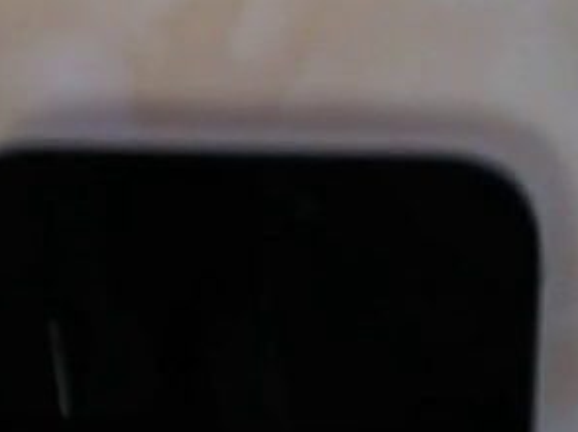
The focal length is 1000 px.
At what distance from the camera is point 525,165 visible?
12.8 centimetres

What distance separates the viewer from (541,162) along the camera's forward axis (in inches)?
5.04

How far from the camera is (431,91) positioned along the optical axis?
126 millimetres

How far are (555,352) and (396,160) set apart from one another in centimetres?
3.3

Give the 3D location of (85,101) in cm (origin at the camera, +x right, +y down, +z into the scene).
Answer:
(-2.5, -1.4, 12.1)

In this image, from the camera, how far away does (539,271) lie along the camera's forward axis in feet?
0.41

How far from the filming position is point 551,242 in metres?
0.13

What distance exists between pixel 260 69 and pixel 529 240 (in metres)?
0.04

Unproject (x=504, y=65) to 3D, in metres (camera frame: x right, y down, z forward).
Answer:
(0.028, -0.019, 0.127)

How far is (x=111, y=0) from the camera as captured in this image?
0.398 ft

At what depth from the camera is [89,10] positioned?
0.12 m

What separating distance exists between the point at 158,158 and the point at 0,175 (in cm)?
1.9

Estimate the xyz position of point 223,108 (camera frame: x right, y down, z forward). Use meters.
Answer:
(-0.008, -0.013, 0.123)

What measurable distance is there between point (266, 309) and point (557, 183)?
44 millimetres

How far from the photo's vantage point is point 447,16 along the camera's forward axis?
12.7 cm

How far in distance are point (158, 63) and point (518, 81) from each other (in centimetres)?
4.6

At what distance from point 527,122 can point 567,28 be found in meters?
0.01

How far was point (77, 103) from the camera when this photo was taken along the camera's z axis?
0.397 ft
